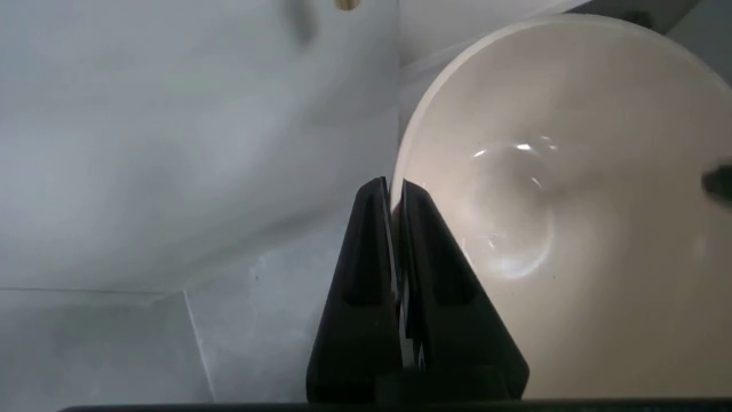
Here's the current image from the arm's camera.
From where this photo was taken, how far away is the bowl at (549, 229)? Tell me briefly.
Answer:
Depth: 0.172 metres.
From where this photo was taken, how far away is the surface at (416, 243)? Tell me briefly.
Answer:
Depth: 0.094 metres.
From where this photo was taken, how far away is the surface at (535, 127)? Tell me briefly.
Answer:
Depth: 0.160 metres.
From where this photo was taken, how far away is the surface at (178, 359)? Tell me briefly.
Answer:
Depth: 0.591 metres.
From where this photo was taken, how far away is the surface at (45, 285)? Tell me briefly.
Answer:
Depth: 0.366 metres.
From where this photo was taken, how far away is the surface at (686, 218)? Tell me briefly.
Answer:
Depth: 0.146 metres.
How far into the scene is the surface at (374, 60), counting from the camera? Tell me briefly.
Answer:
It's about 0.256 metres away.
